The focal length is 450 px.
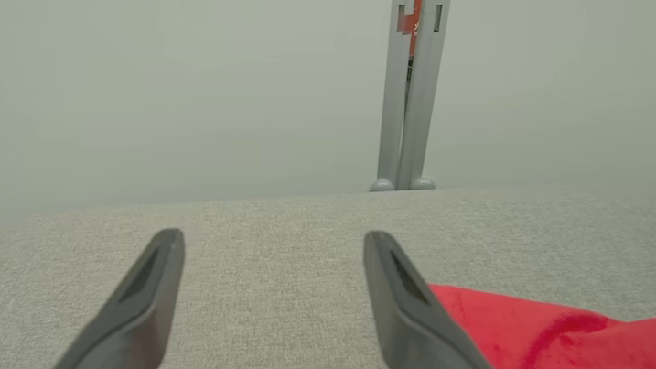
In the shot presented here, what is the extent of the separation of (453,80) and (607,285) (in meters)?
0.449

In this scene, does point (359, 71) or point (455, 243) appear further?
point (359, 71)

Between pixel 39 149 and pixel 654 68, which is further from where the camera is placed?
pixel 654 68

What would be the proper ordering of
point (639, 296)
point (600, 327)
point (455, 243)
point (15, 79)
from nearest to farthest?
point (600, 327)
point (639, 296)
point (455, 243)
point (15, 79)

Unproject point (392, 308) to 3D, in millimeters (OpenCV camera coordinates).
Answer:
(12, 24, 89)

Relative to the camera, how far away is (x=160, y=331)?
0.078 metres

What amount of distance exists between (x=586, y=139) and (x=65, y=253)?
0.771 metres

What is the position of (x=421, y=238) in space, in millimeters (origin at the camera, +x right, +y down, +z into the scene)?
(70, 42, 354)

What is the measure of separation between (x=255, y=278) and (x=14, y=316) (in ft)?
0.535

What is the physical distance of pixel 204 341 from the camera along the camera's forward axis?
0.803 feet

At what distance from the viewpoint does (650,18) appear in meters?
0.701

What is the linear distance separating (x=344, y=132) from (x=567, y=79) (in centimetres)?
33.5

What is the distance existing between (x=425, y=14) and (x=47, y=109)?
565mm

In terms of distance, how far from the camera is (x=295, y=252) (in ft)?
1.078

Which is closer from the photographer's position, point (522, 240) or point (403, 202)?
point (522, 240)

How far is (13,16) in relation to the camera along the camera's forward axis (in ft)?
1.852

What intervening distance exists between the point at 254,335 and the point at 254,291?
0.133ft

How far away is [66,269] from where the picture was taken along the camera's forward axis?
30.6cm

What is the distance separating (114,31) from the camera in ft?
1.957

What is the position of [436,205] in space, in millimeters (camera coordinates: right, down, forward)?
(95, 19, 411)

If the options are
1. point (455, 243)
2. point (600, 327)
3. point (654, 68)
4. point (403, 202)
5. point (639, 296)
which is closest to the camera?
point (600, 327)

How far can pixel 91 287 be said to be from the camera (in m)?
0.285

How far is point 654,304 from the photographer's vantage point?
0.291 m
